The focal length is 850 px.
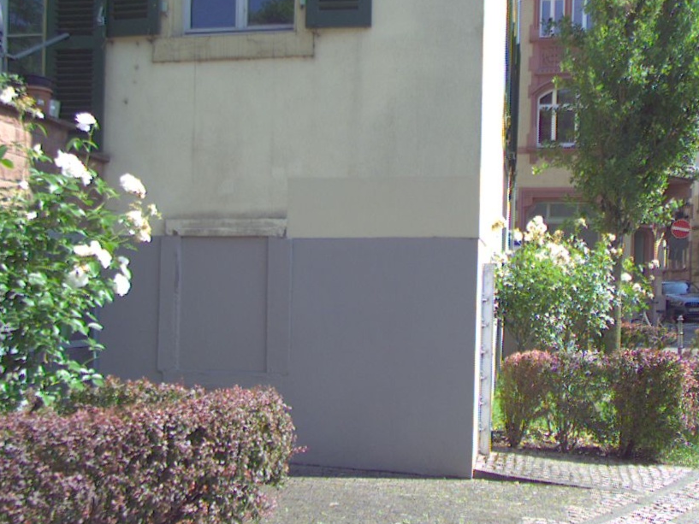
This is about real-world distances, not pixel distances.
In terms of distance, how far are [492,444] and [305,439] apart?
154 cm

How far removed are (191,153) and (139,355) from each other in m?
1.60

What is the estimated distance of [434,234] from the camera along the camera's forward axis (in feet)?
20.7

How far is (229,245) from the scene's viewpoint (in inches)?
260

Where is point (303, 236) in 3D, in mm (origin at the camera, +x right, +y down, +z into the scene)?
(-361, -181, 6482)

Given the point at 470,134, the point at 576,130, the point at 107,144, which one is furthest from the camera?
the point at 576,130

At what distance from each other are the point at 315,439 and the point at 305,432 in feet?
0.33

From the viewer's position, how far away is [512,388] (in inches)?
285

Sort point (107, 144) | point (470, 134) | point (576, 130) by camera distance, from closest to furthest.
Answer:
point (470, 134), point (107, 144), point (576, 130)

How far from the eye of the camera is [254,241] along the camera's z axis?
6581 mm

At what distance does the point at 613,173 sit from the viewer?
12.0 m

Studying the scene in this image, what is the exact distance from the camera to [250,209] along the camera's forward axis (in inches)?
260

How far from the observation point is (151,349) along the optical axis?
22.0 ft

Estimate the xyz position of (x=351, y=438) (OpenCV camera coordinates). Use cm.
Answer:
(1, 129, 635)

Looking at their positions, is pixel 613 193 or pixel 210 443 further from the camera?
pixel 613 193

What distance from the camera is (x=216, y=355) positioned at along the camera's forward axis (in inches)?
260

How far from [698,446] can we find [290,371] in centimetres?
369

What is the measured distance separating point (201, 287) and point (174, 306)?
0.26 metres

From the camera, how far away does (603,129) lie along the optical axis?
12056mm

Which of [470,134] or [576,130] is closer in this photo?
[470,134]

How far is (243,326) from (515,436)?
8.50ft

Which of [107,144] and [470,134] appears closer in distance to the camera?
[470,134]

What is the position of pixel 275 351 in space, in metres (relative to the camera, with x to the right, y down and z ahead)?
(-0.58, 0.67, 6.49)
